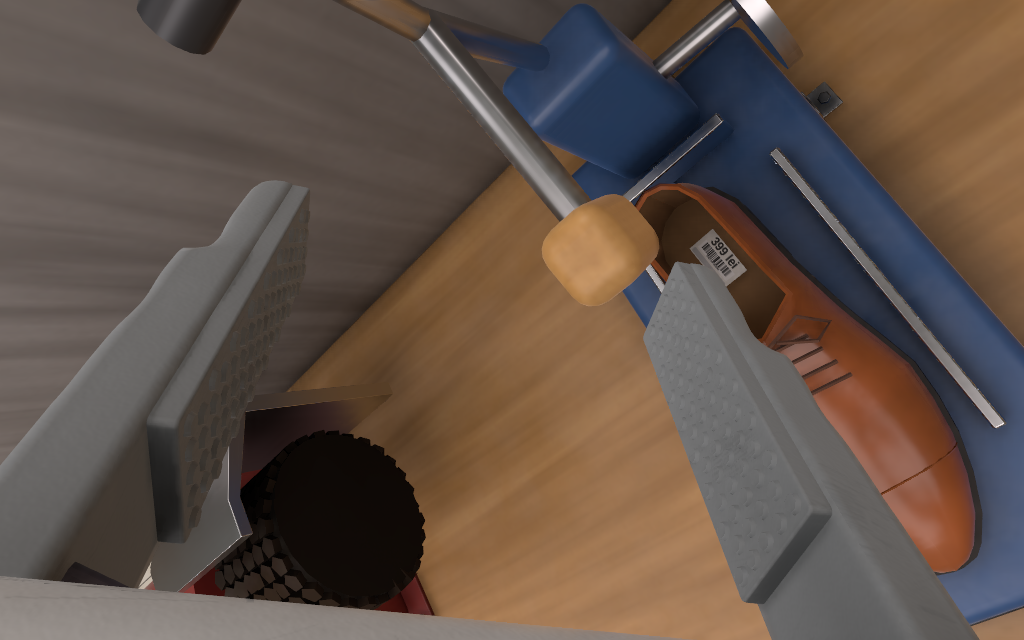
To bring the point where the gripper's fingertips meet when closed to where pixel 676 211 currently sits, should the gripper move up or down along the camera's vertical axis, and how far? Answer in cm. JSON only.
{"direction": "up", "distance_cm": 6.9}

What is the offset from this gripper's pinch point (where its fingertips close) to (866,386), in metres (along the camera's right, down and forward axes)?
(0.219, 0.054, 0.239)

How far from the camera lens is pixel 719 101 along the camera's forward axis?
0.498m

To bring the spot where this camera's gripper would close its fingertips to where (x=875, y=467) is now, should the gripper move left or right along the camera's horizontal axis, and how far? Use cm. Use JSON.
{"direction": "right", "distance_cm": 22.9}

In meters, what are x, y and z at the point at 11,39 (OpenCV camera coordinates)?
(-0.271, -0.152, 0.345)

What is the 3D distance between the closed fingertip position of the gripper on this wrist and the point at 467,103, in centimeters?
13.6

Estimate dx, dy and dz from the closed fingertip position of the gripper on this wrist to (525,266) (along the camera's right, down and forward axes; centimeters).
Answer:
(1.9, -4.3, 52.6)

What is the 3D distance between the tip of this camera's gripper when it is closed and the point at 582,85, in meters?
0.283

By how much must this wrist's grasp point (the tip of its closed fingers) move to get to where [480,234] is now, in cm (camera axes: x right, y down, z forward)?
(-3.0, -8.1, 56.0)

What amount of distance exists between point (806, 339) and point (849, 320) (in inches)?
2.22

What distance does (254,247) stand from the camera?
10.5 cm

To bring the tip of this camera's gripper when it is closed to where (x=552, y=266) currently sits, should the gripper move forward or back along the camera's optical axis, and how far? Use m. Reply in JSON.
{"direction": "forward", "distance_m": 0.094}

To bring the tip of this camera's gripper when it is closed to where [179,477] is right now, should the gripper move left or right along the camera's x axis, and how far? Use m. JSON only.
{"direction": "left", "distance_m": 0.035}

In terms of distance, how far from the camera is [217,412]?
0.085 metres

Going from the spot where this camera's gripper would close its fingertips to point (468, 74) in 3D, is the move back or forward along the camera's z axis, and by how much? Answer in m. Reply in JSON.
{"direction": "forward", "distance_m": 0.109}

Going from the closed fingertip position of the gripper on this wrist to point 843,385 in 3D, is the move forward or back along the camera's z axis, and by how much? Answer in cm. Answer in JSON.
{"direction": "forward", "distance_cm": 24.1}

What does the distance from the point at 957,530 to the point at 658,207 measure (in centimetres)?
27.5

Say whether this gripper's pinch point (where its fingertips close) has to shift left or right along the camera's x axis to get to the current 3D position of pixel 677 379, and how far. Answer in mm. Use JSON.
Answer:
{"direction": "right", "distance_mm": 39}

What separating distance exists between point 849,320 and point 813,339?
0.179 feet

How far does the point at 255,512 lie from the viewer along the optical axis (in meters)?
0.525
